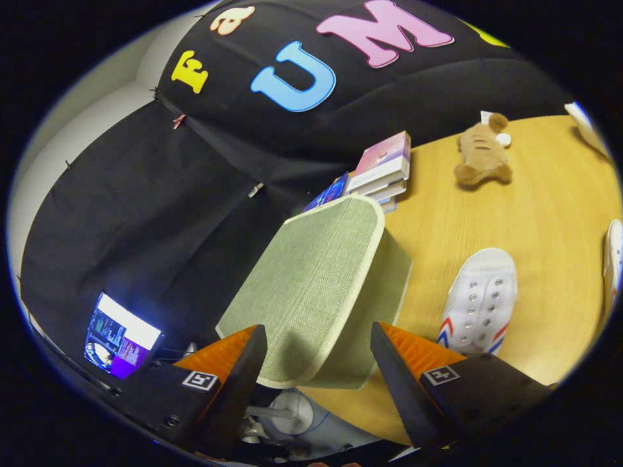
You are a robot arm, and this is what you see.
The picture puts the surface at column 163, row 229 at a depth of 33.8 inches.
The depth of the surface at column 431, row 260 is 12.3 inches.
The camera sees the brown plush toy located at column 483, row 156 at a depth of 11.0 inches.
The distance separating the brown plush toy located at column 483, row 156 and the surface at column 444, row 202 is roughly 5.6 inches.
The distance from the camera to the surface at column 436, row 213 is 14.6 inches.
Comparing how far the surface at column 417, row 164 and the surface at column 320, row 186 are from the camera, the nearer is the surface at column 417, row 164.
